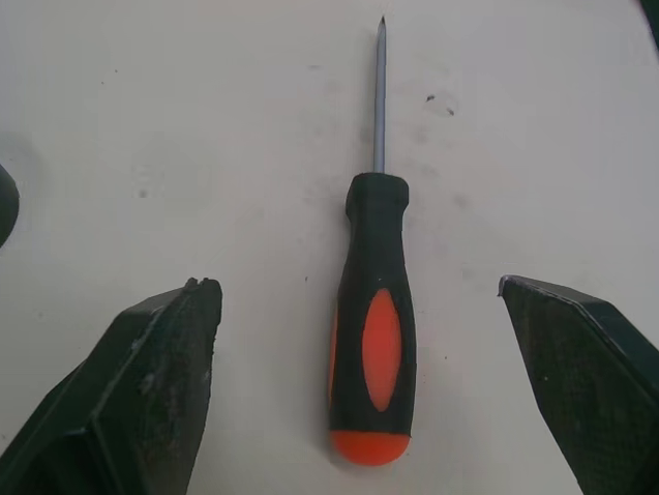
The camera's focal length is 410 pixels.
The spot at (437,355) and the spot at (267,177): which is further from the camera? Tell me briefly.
The spot at (267,177) sits farther back.
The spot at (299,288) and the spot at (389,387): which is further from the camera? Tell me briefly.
The spot at (299,288) sits farther back.
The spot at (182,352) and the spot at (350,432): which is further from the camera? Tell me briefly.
The spot at (350,432) sits farther back.
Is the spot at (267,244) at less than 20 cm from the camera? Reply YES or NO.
YES
